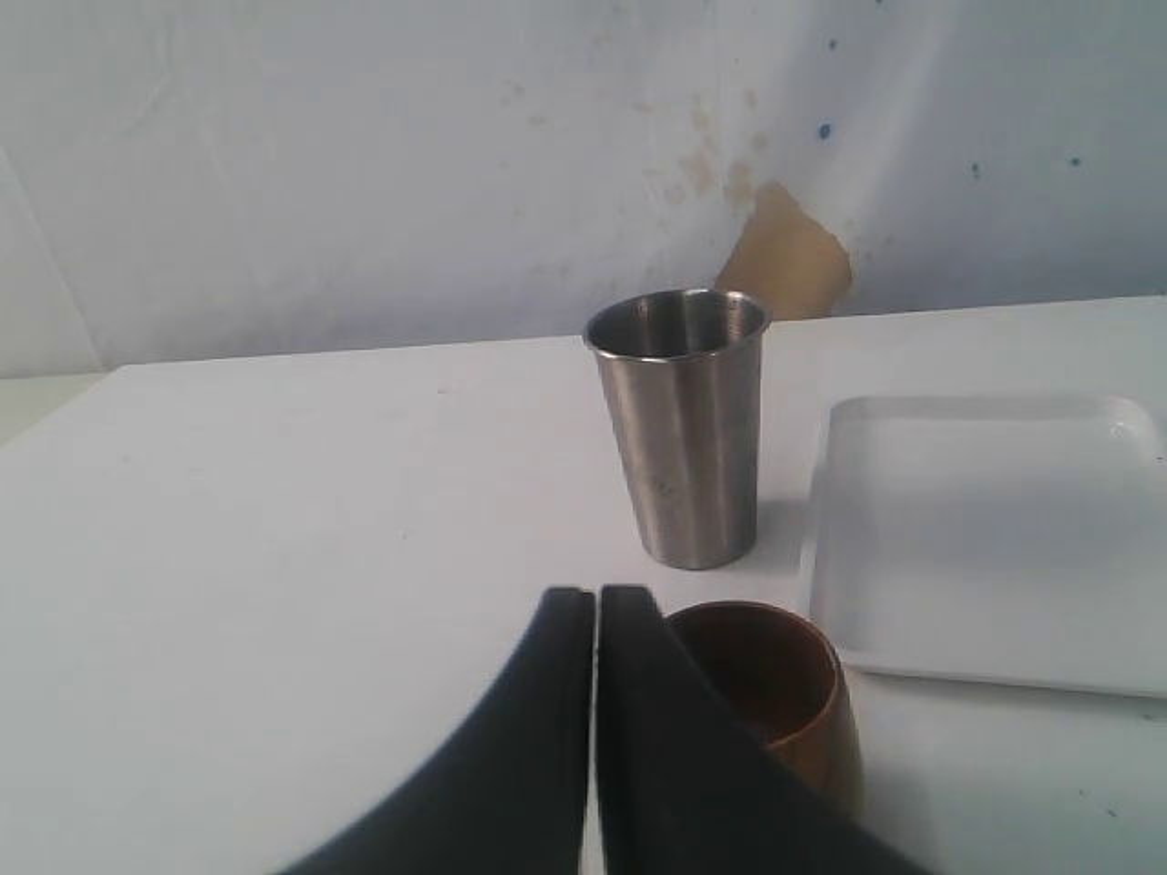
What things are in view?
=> A metal cup, a brown cup, a white tray and dark gripper jaws on a white table.
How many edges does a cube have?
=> A cube has 12 edges.
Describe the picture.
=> A dark gripper reaches over a white table holding a shiny metal cup, a brown cup and a white rectangular tray, with a stained pale wall behind.
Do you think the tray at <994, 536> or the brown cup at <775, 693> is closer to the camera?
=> The brown cup.
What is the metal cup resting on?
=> The metal cup is on the white table.
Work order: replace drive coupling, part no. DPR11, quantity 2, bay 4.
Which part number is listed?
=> DPR11
